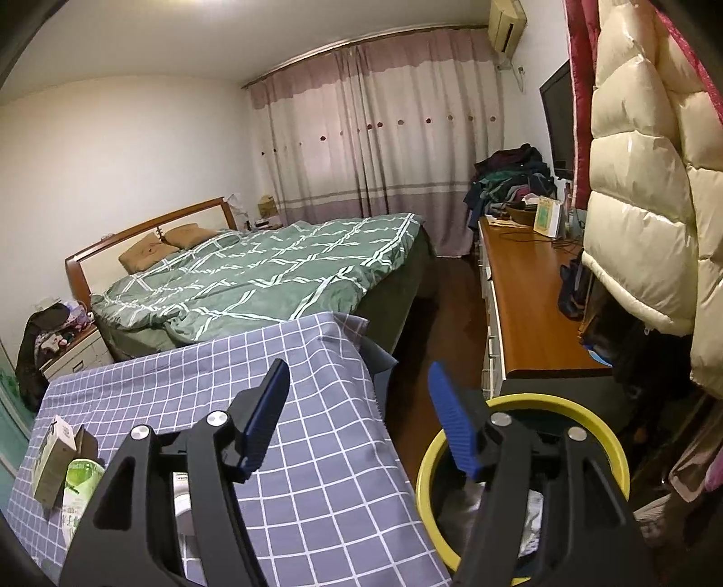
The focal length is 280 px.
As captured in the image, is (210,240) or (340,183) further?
(340,183)

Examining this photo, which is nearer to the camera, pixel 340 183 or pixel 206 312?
pixel 206 312

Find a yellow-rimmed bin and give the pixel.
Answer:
(619, 459)

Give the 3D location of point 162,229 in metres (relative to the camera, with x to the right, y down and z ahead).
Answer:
(-1.825, -0.621, 2.073)

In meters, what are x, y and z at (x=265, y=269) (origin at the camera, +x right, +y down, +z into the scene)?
(-0.460, -0.129, 1.329)

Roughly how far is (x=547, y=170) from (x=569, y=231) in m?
0.778

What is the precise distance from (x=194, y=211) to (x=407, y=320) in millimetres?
2338

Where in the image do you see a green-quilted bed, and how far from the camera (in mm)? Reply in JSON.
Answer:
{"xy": [270, 275], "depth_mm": 1230}

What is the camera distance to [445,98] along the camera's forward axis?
2.127 metres

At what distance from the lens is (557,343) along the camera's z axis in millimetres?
514

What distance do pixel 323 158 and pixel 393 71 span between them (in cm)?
126.8

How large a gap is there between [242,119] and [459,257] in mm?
3163

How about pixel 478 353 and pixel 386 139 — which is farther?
pixel 386 139

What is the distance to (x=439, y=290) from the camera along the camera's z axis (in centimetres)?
219.5

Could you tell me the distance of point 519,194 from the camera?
157.8 cm

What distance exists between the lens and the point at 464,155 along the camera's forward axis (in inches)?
91.56

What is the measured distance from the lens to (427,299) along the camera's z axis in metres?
2.091

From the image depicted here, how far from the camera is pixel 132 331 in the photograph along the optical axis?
1051 mm

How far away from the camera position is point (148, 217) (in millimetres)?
1969
